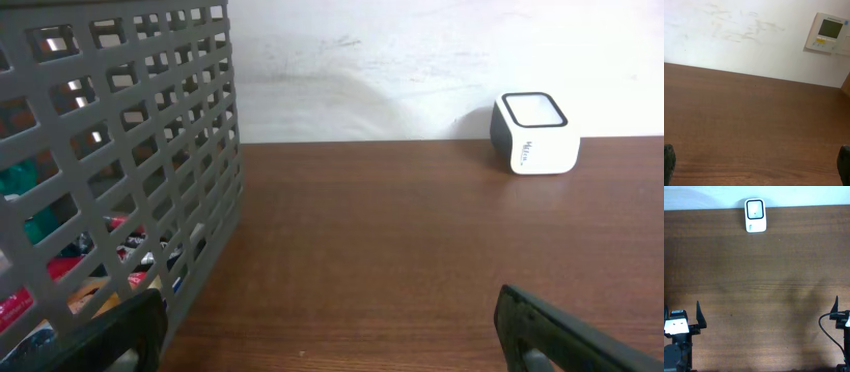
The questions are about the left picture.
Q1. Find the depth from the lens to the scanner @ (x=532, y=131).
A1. 462 millimeters

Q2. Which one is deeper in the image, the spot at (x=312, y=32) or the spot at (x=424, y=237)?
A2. The spot at (x=312, y=32)

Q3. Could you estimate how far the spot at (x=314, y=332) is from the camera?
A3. 284 millimeters

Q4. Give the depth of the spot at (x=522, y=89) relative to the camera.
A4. 555 millimeters

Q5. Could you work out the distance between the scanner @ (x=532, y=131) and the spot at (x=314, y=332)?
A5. 396 millimeters

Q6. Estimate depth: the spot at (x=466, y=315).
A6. 289 millimeters

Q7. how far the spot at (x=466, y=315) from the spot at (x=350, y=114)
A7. 415 millimeters

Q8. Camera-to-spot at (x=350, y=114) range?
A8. 613 millimeters

